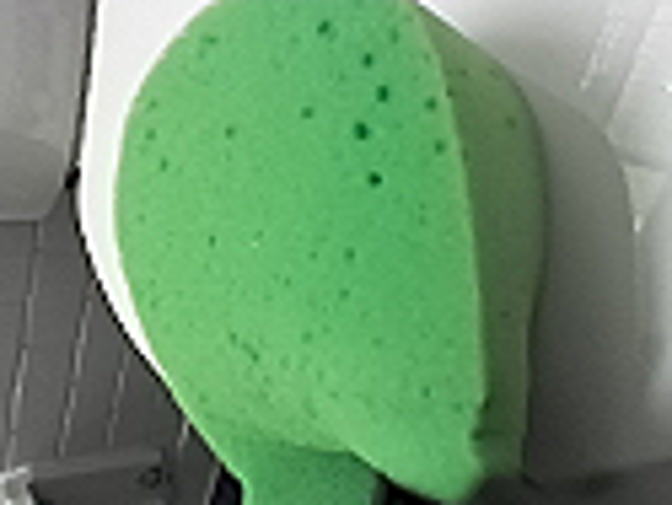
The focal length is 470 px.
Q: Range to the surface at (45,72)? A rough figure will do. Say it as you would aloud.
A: forty-four centimetres
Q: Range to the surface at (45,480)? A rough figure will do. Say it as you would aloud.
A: eighty centimetres
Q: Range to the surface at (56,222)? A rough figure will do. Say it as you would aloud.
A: sixty-nine centimetres
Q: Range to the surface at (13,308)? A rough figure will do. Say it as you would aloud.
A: seventy centimetres
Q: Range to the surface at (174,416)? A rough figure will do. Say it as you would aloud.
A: ninety-six centimetres
